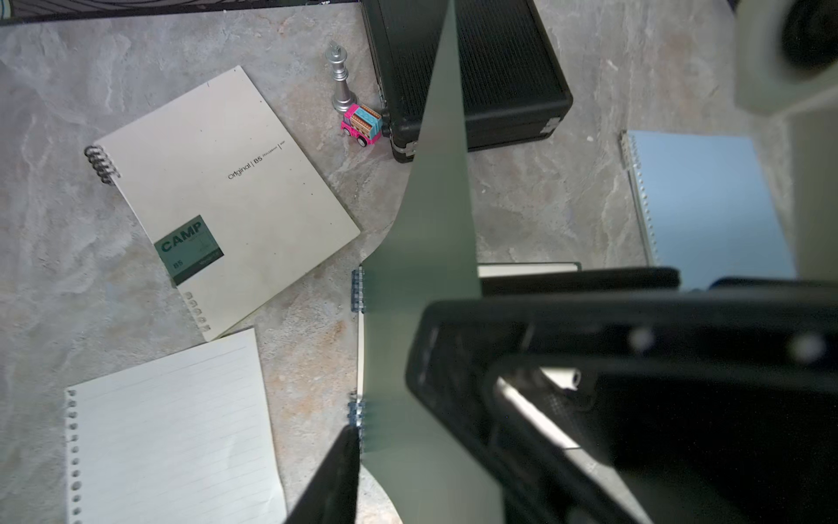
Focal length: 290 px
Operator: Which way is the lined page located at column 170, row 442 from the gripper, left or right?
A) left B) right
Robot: A)
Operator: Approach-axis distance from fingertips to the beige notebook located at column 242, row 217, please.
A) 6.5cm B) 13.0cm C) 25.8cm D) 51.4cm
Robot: C)
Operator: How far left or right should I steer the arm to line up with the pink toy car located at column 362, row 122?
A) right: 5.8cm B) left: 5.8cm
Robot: B)
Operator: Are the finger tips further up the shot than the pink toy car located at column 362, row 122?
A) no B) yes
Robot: A)
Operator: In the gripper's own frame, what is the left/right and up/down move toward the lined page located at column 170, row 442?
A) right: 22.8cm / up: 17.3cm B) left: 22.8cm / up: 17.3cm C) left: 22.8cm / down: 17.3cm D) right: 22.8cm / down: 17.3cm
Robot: C)
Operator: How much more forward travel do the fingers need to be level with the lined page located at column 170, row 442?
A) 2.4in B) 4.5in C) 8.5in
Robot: B)
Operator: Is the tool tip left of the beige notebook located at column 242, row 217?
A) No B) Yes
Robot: A)
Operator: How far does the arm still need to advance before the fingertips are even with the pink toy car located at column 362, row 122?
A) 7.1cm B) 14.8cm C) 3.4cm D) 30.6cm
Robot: D)
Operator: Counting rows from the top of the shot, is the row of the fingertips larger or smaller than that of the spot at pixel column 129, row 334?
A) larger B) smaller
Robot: A)
